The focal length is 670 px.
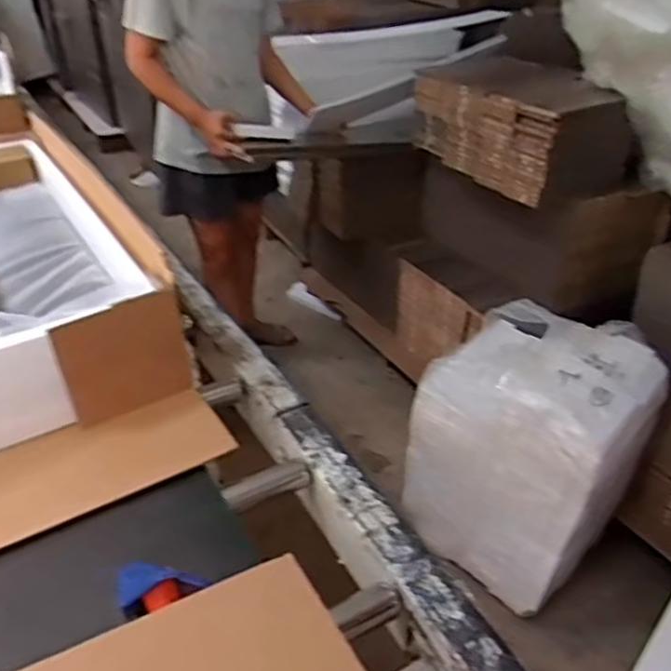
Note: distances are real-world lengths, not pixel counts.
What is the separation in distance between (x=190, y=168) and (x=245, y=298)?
545mm

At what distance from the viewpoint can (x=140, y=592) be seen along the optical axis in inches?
21.47

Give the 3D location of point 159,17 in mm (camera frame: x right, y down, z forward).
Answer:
(-429, -776, 1661)

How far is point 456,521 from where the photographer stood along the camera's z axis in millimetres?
1473

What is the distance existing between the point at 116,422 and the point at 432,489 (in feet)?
2.857

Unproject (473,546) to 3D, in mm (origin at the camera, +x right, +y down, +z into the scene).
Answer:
(306, 470, 1463)

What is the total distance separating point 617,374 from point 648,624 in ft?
1.897

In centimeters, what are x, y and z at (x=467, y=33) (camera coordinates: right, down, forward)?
(42.6, -97.4, 216.7)

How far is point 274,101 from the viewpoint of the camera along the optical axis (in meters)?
2.058

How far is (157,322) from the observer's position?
799mm

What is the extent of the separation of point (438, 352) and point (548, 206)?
54.2 cm

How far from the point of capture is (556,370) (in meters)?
1.247

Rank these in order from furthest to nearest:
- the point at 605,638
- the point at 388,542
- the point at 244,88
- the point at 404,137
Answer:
1. the point at 404,137
2. the point at 244,88
3. the point at 605,638
4. the point at 388,542

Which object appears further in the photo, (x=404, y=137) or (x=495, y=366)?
(x=404, y=137)

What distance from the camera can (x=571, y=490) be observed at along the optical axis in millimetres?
1212

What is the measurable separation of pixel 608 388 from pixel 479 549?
1.572ft

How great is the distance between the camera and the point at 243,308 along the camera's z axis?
227.9cm

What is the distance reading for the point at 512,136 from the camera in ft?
5.243

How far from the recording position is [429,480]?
1490mm

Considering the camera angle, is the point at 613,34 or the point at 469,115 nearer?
the point at 613,34

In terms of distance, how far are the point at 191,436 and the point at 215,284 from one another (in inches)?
54.18

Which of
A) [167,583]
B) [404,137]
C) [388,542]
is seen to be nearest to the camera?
[167,583]

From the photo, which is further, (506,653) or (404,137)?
(404,137)
